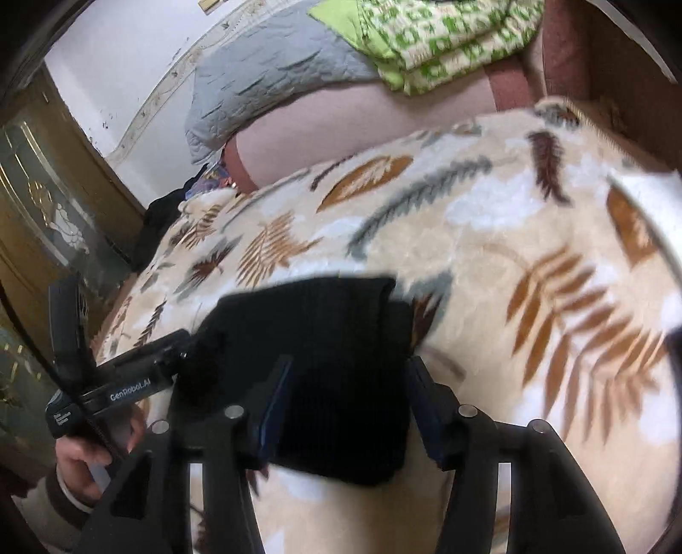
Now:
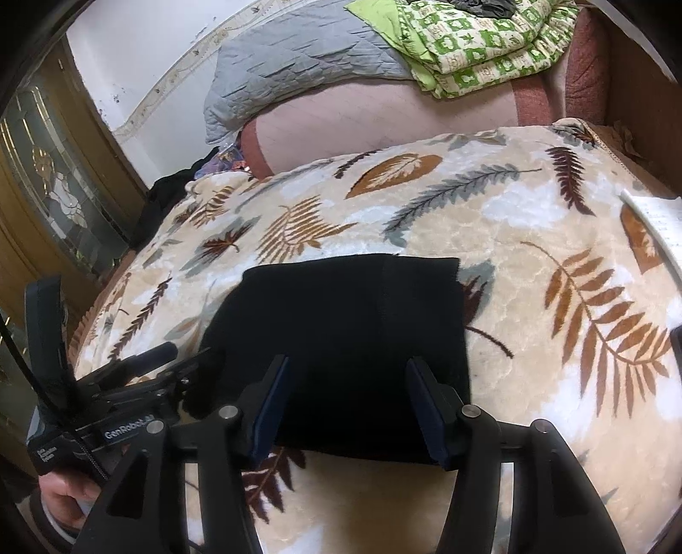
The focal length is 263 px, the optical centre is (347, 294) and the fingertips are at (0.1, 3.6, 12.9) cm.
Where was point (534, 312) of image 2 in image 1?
[493, 327]
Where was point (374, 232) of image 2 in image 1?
[337, 248]
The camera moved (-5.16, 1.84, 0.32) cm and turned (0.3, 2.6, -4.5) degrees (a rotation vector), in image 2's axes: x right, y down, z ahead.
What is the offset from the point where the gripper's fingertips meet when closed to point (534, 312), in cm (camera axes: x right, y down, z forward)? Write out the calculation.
Same point in image 1: (493, 327)
Lens distortion: too large to triangulate
Depth: about 16.6 cm
Right of the camera: about 14.4 cm
Down from the camera: about 1.4 cm
Offset = (right, down, depth) - fingertips = (14.4, 1.4, 16.6) - (0.1, 3.6, 12.9) = (14.3, -2.2, 3.7) cm
Is that point where the fingertips would close? no
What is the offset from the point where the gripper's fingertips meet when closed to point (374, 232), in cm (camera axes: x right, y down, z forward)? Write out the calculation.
Same point in image 1: (337, 248)
Lens distortion: small
With the camera's turn undone = (337, 248) rotated by (-0.3, -2.6, 4.5) degrees = (329, 248)
Shift in x = 329 - 374 = -45 px
Pixels from centre = 329 - 347 = -18 px
Depth = (focal length * move right - pixels from centre * move ahead) / shift = (263 * (-5.16) - (-18) * 0.32) / (-45) = (-1357.08 - (-5.76)) / (-45) = -1351.32 / (-45) = 30.0 cm
Right of the camera = (x - centre x) * depth / focal length = (374 - 347) * 30.0 / 263 = 3.1 cm
Down from the camera = (y - centre y) * depth / focal length = (232 - 294) * 30.0 / 263 = -7.1 cm
Offset = (right, down, depth) - fingertips = (3.1, -7.1, 30.0) - (0.1, 3.6, 12.9) = (3.0, -10.7, 17.1) cm
Is that point where the fingertips would close? no
